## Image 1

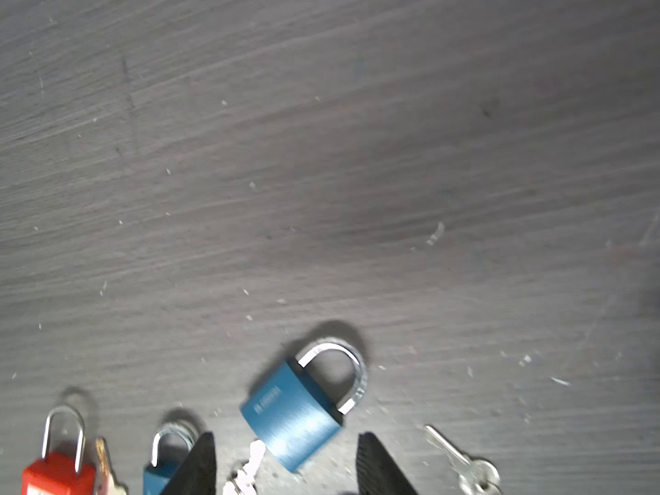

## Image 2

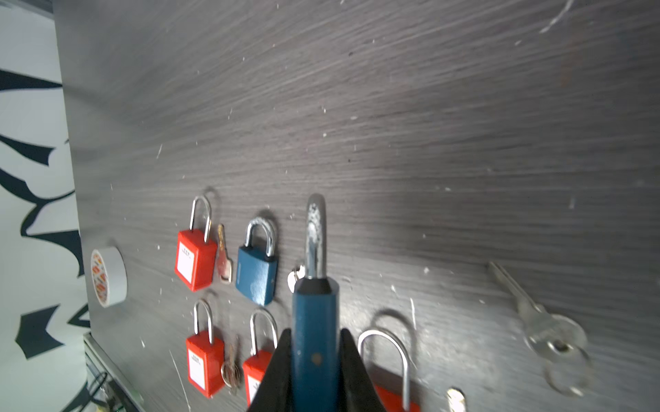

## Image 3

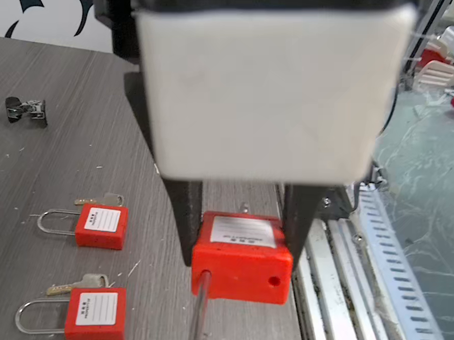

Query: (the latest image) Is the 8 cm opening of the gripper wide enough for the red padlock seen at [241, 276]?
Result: Yes.
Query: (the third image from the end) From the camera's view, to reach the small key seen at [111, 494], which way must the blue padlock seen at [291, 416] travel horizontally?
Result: Left.
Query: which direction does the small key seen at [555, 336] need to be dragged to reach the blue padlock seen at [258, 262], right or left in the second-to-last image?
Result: Left.
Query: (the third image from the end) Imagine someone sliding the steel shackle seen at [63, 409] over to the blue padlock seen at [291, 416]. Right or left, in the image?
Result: Right.
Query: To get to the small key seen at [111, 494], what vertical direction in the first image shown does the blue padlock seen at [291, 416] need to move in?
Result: Down.
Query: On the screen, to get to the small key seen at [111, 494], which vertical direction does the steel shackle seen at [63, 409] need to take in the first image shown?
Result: Down.
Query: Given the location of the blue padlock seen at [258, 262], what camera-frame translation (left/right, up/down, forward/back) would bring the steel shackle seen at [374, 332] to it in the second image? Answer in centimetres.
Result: Left: 8 cm, then up: 3 cm, then forward: 4 cm.
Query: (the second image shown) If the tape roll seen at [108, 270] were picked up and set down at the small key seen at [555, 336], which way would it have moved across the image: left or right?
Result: Right.
